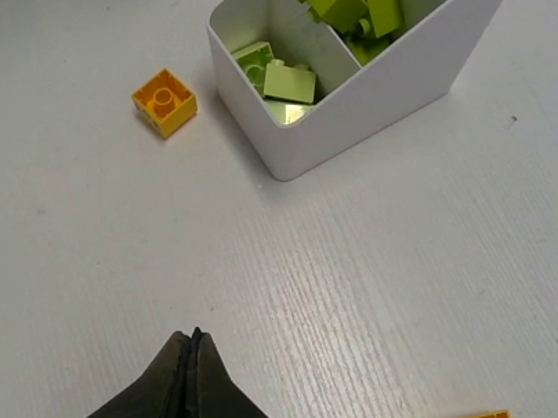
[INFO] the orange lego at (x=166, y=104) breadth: 3.7 cm.
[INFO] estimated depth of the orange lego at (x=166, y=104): 36.6 cm.
